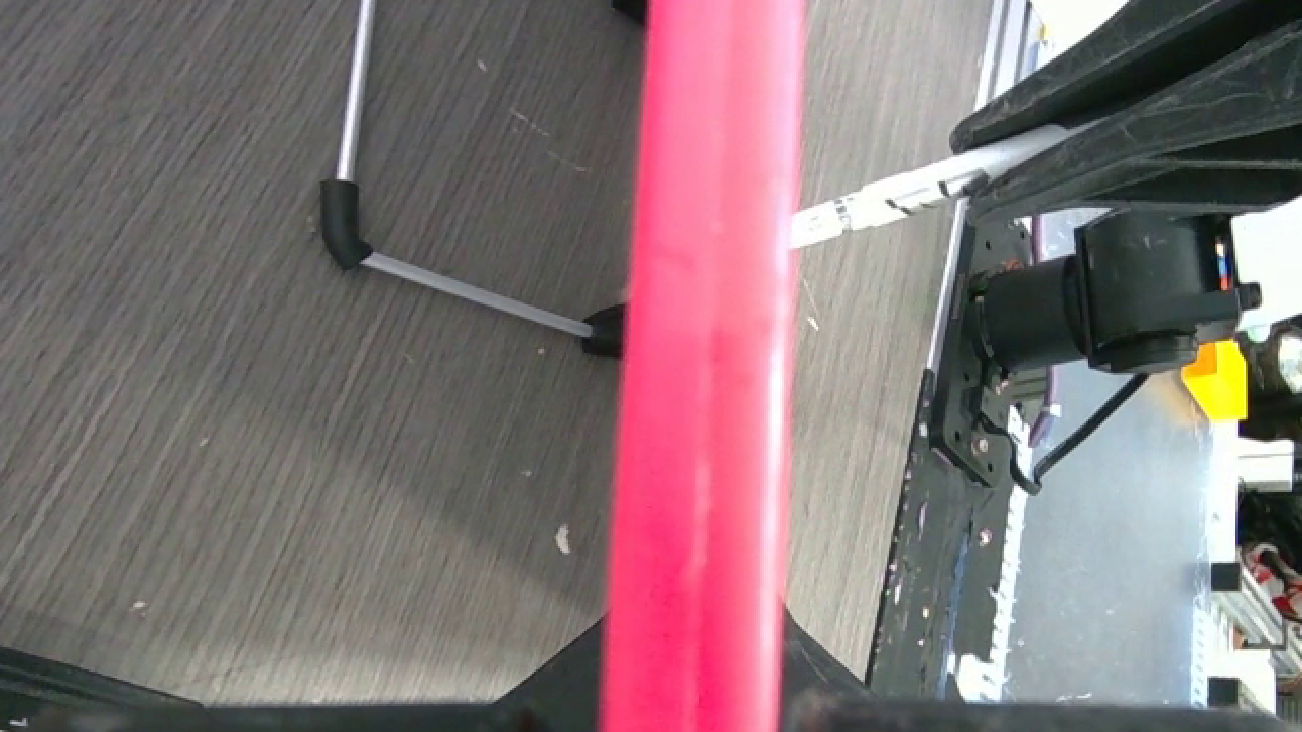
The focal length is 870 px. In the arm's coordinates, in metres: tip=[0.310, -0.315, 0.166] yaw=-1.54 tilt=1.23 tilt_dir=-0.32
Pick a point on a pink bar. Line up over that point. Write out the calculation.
Pink bar: pixel (700, 374)
Where the gripper would land: (350, 601)
Error right in the image ≈ -0.073 m, ignoring height (the point only appears right of the landing spot because of the viewpoint)
Error up in the image ≈ -0.001 m
Image right, in the arm's axes = (cos(yaw), sin(yaw)) = (cos(-1.54), sin(-1.54)) = (0.031, -1.000)
Image up, in the arm's axes = (-sin(yaw), cos(yaw)) = (1.000, 0.031)
Move = error right × image right + error up × image up = -0.073 × (0.031, -1.000) + (-0.001) × (1.000, 0.031) = (-0.003, 0.073) m
New position = tip + move = (0.310, -0.315) + (-0.003, 0.073) = (0.307, -0.242) m
Distance to move = √((-0.003)² + 0.073²) = 0.073 m
Lined up before the move (within 0.02 m)? 0.073 ≥ 0.02, so no
